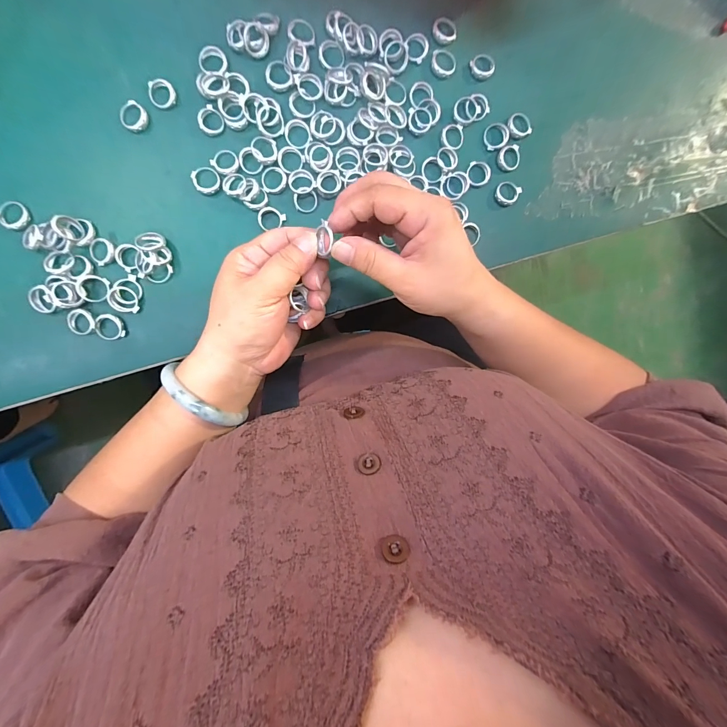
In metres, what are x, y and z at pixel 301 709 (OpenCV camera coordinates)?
(-0.022, 0.125, 0.120)

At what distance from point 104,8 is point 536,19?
0.354 meters

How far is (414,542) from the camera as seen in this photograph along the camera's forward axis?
158 mm

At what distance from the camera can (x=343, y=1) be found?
10.87 inches

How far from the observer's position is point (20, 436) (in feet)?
2.891

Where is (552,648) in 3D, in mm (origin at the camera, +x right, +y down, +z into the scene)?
(71, 108, 126)

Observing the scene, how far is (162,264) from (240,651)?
0.883 ft

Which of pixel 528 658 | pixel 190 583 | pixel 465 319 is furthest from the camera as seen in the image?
pixel 465 319

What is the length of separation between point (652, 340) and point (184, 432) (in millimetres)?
1467

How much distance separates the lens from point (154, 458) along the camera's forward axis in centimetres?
22.8

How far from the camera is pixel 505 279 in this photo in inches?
40.26

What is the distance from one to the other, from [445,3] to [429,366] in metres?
0.307

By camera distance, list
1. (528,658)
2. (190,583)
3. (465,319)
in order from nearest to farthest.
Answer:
1. (528,658)
2. (190,583)
3. (465,319)

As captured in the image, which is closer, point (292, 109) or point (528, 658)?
point (528, 658)

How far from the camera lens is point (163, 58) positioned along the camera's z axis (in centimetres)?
26.5

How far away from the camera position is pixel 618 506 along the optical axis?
0.504ft

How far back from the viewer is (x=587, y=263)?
104.3 cm

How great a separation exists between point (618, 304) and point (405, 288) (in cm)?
125.6

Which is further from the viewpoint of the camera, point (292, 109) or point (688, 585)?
point (292, 109)

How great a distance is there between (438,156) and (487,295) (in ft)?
0.488

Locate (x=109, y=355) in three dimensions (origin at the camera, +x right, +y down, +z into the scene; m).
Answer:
(-0.215, -0.007, 0.282)

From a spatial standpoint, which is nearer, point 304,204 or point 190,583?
point 190,583

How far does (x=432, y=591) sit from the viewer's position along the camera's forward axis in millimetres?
143
